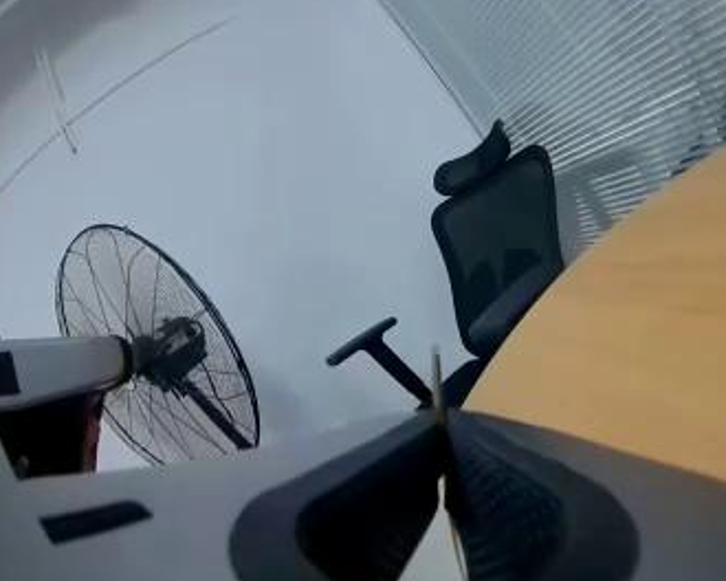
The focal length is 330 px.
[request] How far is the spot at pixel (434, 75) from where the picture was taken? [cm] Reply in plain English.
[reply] Relative to the camera, the spot at pixel (434, 75) sits at a depth of 108.9 cm.
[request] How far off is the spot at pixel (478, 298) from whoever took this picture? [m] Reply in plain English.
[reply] Measured from the camera, the spot at pixel (478, 298) is 0.984 m away.
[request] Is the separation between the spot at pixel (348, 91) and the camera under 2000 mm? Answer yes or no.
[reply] yes
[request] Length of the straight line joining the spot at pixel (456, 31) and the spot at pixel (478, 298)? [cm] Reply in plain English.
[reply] Between the spot at pixel (456, 31) and the spot at pixel (478, 298), the distance is 84.8 cm.
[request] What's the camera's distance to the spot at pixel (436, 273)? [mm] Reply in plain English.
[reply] In camera coordinates, the spot at pixel (436, 273) has a depth of 1244 mm.
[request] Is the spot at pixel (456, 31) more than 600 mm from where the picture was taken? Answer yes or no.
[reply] yes
